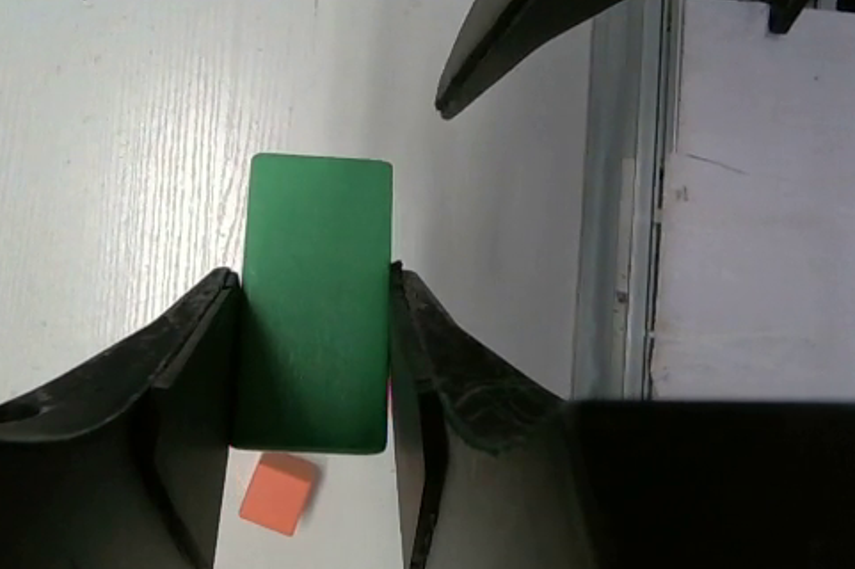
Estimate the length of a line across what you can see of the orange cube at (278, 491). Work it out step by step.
Physical span ≈ 3.0 cm
Edges: (251, 480), (307, 503)
Apparent span = √((307 - 251)² + (503 - 480)²) = 61 px
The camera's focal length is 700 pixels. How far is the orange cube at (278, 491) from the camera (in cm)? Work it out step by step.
Depth = focal length × physical span / apparent span = 700 × 3.0 / 61 = 34.4 cm
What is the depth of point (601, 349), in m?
0.383
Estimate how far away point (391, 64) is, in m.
0.391
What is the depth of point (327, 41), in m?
0.392
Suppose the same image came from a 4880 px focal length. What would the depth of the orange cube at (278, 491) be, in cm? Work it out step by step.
Depth = focal length × physical span / apparent span = 4880 × 3.0 / 61 = 240.0 cm
